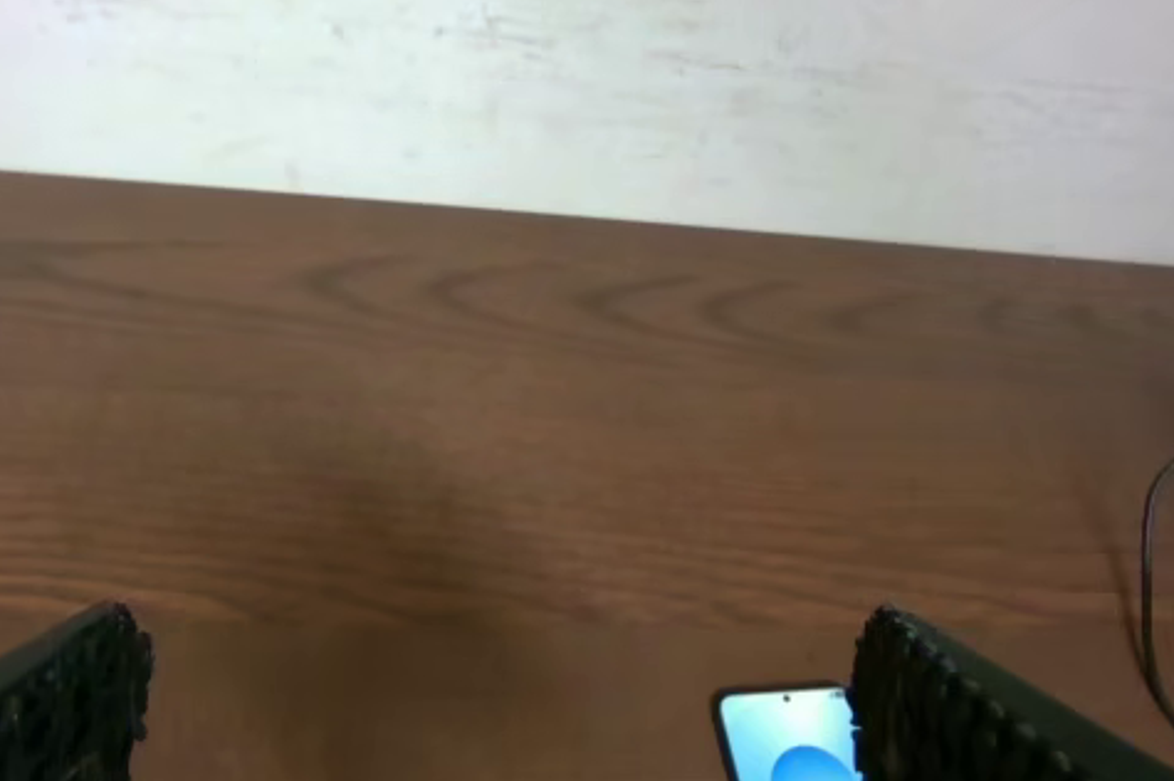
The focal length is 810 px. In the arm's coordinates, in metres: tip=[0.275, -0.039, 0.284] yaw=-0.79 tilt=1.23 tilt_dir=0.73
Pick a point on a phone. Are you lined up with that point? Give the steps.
Phone: at (784, 725)
Spot straight below the gripper: below the picture
Error right in the picture ~ 0.180 m
Error up in the picture ~ 0.105 m
Picture right, in the arm's axes = (cos(yaw), sin(yaw)) = (cos(-0.79), sin(-0.79)) = (0.704, -0.710)
Picture up, in the arm's axes = (-sin(yaw), cos(yaw)) = (0.710, 0.704)
Move = error right * picture right + error up * picture up = 0.180 * (0.704, -0.710) + 0.105 * (0.710, 0.704) = (0.201, -0.054) m
Target = tip + move = (0.275, -0.039) + (0.201, -0.054) = (0.476, -0.093) m
Length of the move = sqrt(0.201**2 + (-0.054)**2) = 0.208 m
Lined up (within 0.02 m)? 0.208 >= 0.02, so no
